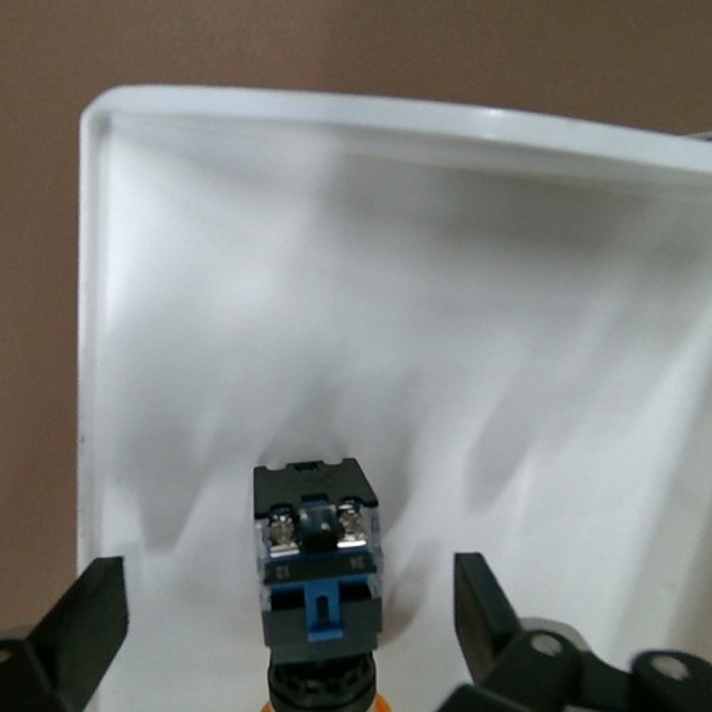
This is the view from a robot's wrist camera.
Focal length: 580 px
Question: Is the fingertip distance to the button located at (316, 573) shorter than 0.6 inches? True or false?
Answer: false

